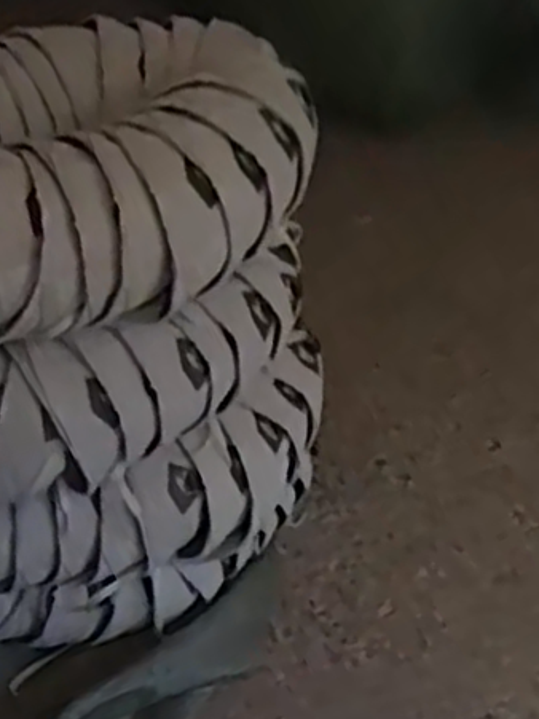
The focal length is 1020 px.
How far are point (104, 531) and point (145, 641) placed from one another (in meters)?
0.179

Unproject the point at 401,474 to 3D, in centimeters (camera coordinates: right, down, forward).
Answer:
(15.0, 13.2, 117.0)

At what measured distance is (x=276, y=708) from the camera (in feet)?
3.112

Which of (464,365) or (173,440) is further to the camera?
(464,365)

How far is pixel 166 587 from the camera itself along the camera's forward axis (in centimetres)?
95.5

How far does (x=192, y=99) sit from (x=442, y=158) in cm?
95.0

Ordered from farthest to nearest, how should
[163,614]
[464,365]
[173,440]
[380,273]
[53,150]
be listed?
[380,273] > [464,365] > [163,614] > [173,440] > [53,150]

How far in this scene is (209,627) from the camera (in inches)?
37.61

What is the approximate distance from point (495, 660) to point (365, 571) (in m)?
0.163

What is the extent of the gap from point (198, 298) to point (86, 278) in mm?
107

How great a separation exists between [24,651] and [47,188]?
475mm

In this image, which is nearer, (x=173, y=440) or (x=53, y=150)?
(x=53, y=150)

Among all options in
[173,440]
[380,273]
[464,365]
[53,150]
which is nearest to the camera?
[53,150]

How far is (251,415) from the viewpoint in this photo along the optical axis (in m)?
0.908

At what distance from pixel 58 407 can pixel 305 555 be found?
0.380 m

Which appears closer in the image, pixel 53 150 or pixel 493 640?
pixel 53 150

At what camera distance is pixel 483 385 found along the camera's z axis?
128.6cm

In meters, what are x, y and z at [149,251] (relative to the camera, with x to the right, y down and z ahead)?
(-0.087, -0.076, 0.752)

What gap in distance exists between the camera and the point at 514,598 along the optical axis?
103.7 centimetres

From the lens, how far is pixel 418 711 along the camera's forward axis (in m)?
0.943

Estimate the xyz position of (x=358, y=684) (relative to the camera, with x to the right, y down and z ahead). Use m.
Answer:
(0.088, 0.317, 0.968)

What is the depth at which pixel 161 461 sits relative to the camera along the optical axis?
88.9cm

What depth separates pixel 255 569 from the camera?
1041mm
